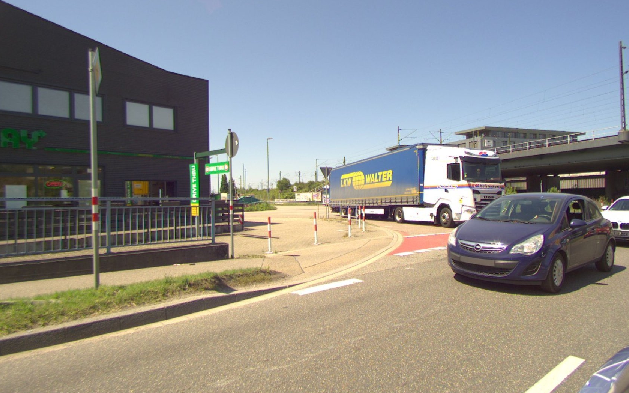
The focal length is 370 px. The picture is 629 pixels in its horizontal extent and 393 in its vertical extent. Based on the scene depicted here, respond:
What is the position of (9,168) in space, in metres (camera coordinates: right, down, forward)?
(-13.20, -1.16, 15.84)

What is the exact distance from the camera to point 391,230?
15374 millimetres

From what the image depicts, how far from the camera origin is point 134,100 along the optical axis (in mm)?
16337

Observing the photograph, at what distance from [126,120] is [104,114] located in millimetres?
938

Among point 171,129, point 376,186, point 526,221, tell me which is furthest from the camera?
point 376,186

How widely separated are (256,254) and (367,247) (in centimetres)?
311

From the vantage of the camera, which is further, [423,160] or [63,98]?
[423,160]

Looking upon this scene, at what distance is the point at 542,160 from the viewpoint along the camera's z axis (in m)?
46.2

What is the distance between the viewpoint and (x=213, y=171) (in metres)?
14.1

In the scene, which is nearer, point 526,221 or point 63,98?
point 526,221

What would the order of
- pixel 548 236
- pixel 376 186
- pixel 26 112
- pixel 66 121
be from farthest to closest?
pixel 376 186
pixel 66 121
pixel 26 112
pixel 548 236

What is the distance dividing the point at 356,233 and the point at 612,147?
37769mm

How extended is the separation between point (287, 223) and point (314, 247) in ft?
29.7

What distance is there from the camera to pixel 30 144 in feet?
43.9

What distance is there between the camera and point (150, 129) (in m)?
16.8

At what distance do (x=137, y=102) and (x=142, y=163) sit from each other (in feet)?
8.62

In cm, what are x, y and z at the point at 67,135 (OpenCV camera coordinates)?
(-970, -230, 1438)

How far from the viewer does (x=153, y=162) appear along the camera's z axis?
55.3 ft

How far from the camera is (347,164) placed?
28671 millimetres

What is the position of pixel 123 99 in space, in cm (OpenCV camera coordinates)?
(-831, -407, 1600)

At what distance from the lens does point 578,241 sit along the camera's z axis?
19.8 feet

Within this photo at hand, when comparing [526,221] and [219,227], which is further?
[219,227]

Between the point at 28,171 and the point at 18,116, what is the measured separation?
6.64 ft
